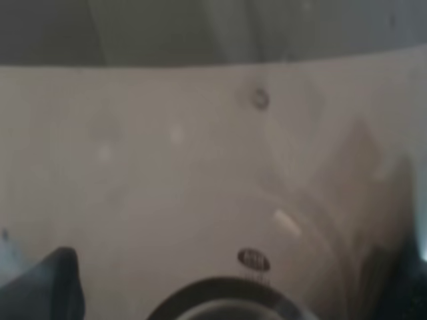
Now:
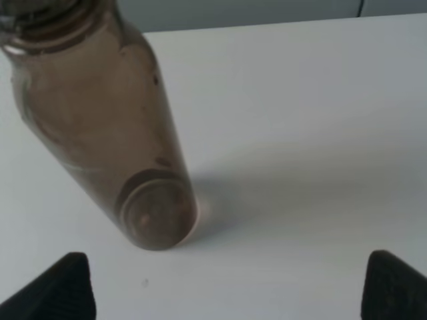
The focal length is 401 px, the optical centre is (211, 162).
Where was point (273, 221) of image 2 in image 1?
out of view
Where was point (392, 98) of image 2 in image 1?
out of view
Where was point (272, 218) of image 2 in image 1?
out of view
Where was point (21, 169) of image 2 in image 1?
out of view
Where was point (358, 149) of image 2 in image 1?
out of view
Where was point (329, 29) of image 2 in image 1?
out of view
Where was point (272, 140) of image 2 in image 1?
out of view
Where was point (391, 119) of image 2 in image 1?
out of view
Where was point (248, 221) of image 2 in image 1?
out of view
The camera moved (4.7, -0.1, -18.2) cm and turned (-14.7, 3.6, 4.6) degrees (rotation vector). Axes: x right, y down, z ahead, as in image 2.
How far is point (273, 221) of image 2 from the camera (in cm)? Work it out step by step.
Same point in image 1: out of view, so can't triangulate
Depth by eye ≈ 32.4 cm
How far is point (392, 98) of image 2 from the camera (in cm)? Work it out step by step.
Same point in image 1: out of view, so can't triangulate
Depth by eye ≈ 37.3 cm
